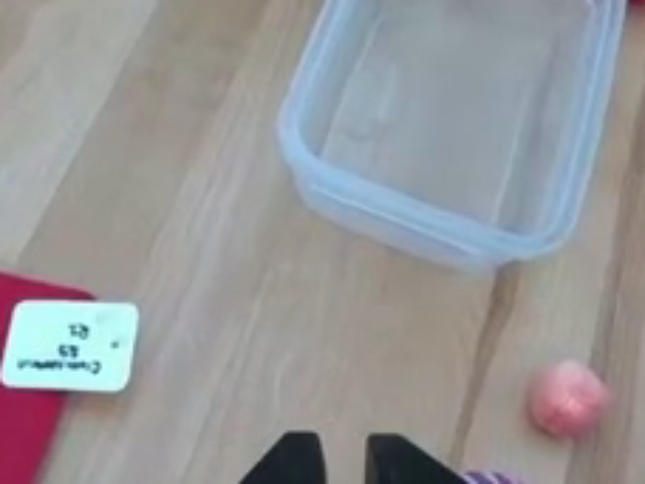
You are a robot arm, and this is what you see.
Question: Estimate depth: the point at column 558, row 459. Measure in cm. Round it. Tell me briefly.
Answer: 36 cm, roughly.

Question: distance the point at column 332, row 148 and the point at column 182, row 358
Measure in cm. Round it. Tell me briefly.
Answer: 12 cm or so.

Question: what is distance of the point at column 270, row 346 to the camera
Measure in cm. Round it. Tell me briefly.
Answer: Roughly 36 cm.

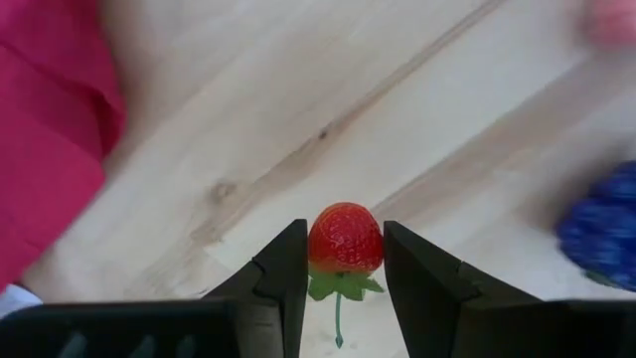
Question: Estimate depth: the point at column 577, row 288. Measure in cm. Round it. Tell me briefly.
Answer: 19 cm, roughly.

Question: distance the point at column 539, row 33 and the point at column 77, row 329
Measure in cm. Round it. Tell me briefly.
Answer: 17 cm or so.

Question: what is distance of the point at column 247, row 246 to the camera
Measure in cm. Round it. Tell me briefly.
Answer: Roughly 17 cm.

